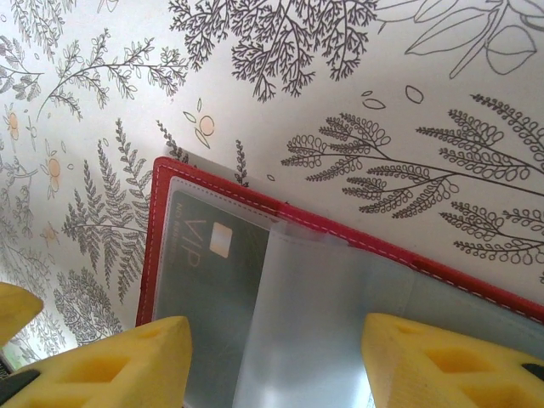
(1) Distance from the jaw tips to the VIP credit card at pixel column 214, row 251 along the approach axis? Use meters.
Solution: around 0.031 m
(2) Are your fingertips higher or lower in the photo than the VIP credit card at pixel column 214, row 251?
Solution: lower
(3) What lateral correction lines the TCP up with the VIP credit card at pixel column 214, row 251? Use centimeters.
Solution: left 2.2 cm
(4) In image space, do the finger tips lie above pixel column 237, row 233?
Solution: no
